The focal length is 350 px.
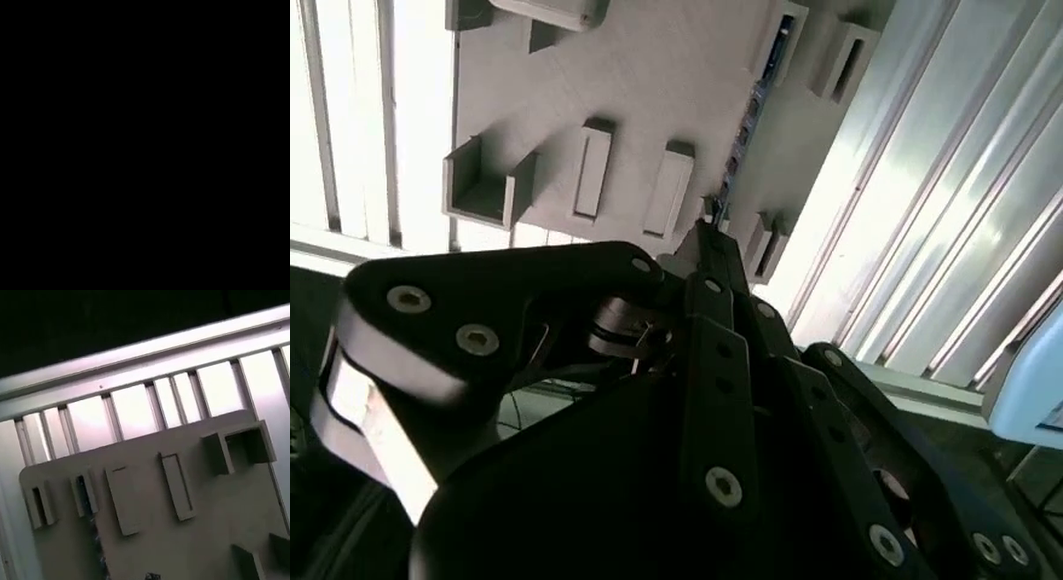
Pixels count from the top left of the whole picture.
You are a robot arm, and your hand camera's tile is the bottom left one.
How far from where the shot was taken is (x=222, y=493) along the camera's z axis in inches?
11.85

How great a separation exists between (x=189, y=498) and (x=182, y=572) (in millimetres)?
64

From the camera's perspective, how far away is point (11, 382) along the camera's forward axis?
0.967 feet

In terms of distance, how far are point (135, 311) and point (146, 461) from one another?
897mm

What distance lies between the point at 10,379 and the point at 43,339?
32.50 inches

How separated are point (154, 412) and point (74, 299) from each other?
909 mm

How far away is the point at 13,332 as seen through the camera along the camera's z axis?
1056 mm

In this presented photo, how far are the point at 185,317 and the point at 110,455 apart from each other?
910 mm

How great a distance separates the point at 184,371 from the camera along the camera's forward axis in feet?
1.03

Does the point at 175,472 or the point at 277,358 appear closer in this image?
the point at 175,472

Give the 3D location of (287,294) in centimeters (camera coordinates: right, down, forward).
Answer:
(44.4, -44.1, 114.9)

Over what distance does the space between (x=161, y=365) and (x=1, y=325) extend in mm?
919

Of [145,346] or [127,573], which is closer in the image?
[127,573]

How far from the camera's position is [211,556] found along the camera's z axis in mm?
294

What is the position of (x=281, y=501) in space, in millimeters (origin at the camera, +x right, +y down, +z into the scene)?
(117, 58, 310)

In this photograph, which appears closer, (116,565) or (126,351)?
(116,565)

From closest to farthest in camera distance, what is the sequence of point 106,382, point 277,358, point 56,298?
point 106,382 → point 277,358 → point 56,298

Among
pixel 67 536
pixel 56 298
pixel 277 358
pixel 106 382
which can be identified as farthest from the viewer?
pixel 56 298

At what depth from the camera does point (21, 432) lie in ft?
0.97

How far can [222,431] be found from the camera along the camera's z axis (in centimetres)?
26.8

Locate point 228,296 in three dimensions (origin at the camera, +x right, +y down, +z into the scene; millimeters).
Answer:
(260, -433, 1129)

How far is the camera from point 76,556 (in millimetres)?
283

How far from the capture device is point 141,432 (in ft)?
1.00
